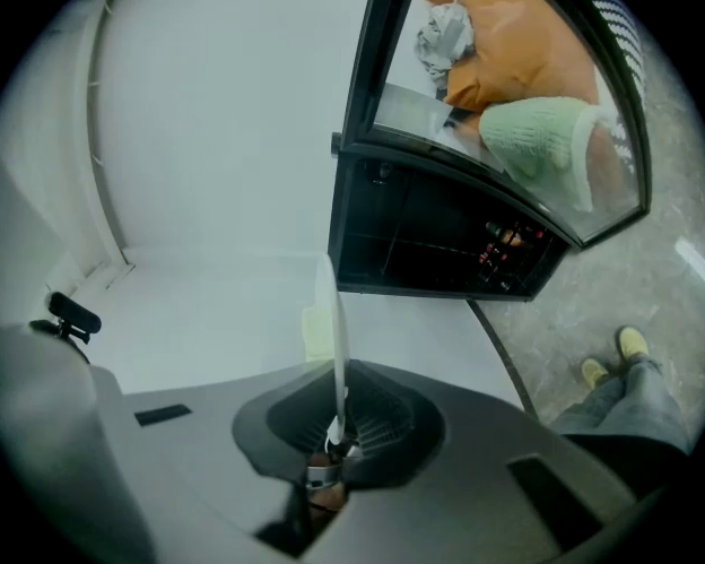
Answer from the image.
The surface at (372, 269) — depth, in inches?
21.4 inches
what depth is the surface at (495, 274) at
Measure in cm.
67.5 centimetres
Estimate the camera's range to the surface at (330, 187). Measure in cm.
74.0 centimetres
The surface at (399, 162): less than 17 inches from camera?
yes
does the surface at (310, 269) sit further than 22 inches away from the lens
yes
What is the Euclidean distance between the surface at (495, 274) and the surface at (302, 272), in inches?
41.3 inches
